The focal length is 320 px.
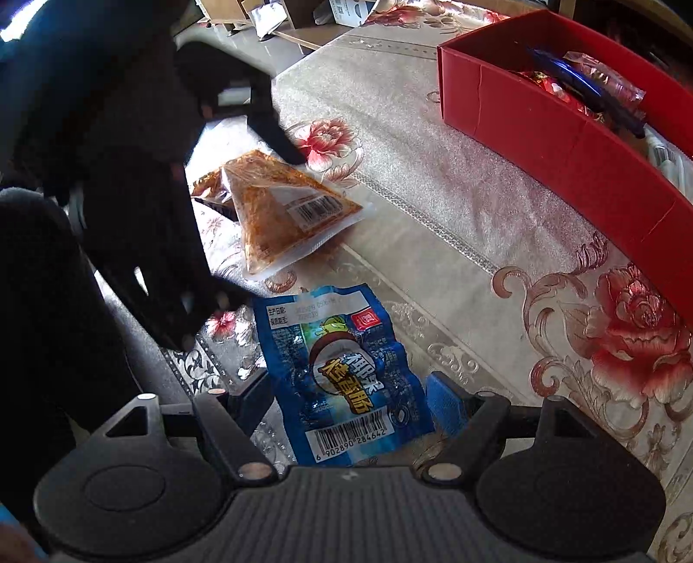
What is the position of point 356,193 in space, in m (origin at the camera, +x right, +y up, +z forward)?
(0.005, 0.071, 0.207)

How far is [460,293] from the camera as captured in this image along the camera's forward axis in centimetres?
17.0

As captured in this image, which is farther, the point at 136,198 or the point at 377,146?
the point at 377,146

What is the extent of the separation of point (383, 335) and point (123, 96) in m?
0.162

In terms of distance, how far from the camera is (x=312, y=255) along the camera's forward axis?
0.651 ft

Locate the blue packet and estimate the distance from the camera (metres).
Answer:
(347, 373), 0.137 metres

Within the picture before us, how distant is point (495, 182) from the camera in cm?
18.8

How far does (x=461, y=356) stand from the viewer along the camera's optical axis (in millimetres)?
159

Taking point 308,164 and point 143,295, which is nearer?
point 143,295

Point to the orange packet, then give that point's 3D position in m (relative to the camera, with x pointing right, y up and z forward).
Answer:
[282,217], at (-0.040, 0.050, 0.185)

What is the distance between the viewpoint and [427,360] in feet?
0.534

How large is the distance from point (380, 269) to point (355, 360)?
2.57 inches

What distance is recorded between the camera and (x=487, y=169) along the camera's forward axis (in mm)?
192

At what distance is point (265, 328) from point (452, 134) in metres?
0.188

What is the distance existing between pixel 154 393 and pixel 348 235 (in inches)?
6.81

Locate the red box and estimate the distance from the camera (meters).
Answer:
(563, 143), 0.138 meters

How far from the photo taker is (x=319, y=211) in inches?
7.48

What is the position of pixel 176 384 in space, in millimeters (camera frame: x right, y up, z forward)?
(-116, -56, 191)

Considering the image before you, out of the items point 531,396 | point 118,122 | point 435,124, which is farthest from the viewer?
point 435,124

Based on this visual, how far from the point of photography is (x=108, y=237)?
0.310 feet
